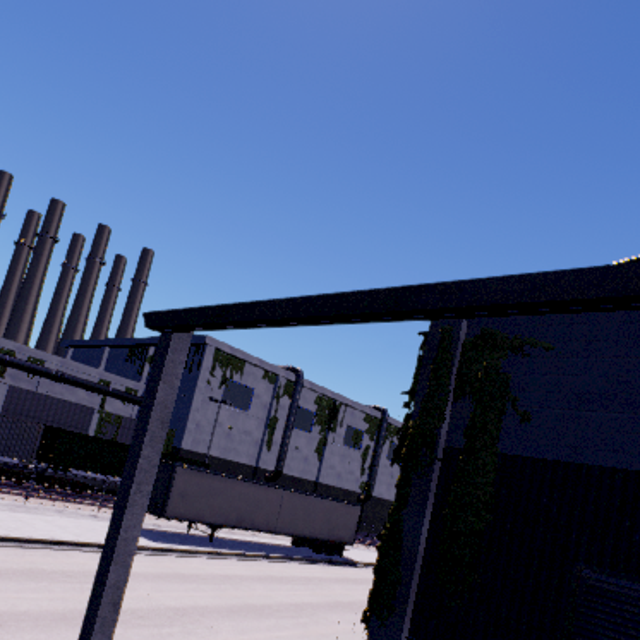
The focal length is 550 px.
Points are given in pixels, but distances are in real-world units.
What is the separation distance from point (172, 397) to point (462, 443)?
231 inches

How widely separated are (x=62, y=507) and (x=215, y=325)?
92.7 feet

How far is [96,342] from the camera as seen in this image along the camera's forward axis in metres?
65.4

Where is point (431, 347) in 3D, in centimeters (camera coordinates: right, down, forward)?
(215, 61, 1084)

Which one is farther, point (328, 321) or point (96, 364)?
point (96, 364)

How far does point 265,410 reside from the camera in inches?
2259

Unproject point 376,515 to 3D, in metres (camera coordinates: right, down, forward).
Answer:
(7.62, 26.77, 71.54)

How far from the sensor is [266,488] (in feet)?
99.7

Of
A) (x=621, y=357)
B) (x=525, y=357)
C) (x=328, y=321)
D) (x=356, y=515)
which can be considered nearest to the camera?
(x=328, y=321)

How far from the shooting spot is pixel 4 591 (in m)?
12.5

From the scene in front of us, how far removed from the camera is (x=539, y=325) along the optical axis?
984cm

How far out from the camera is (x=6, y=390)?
39944mm

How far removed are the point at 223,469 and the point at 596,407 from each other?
158 ft

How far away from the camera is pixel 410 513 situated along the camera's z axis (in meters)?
9.69

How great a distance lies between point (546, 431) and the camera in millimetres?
9005

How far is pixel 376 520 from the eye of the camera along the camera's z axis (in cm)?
7148

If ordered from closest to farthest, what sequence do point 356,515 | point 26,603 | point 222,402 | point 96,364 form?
point 26,603, point 356,515, point 222,402, point 96,364

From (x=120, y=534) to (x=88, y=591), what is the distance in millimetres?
11159

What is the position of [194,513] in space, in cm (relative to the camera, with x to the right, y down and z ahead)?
(-649, 1005, 2679)

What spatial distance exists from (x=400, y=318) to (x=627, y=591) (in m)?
6.50

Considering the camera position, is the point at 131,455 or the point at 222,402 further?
the point at 222,402

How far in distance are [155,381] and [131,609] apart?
10637 millimetres

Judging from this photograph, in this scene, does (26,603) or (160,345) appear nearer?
(160,345)
